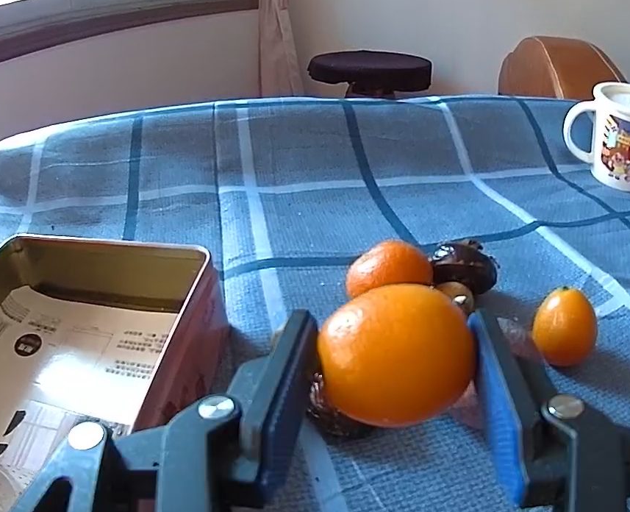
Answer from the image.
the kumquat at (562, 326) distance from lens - 19.6 centimeters.
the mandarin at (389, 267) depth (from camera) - 23.4 centimeters.
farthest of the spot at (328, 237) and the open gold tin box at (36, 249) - The spot at (328, 237).
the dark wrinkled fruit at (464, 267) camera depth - 23.9 centimeters.
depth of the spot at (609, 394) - 18.6 centimeters.
